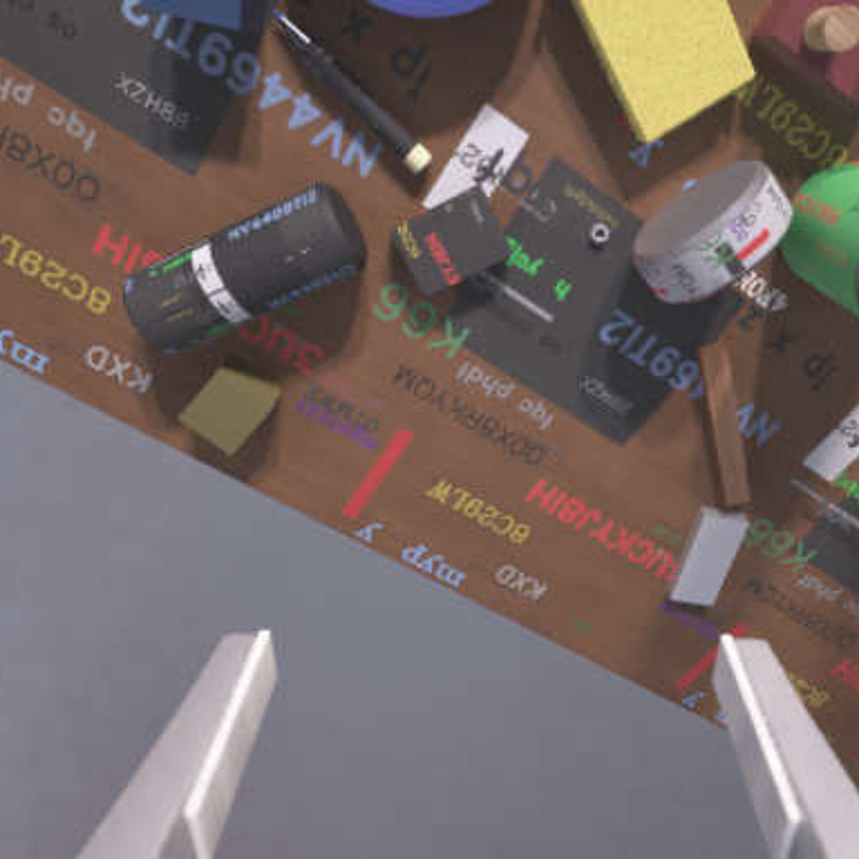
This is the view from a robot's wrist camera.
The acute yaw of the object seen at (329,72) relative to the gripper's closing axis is 45°.
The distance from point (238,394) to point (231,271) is 8.6 centimetres.
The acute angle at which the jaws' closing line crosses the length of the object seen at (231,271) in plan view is 25°.
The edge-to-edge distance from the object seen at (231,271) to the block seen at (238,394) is 1.8 centimetres.
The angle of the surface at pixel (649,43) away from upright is 90°.
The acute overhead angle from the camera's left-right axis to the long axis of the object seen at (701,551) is 80°.
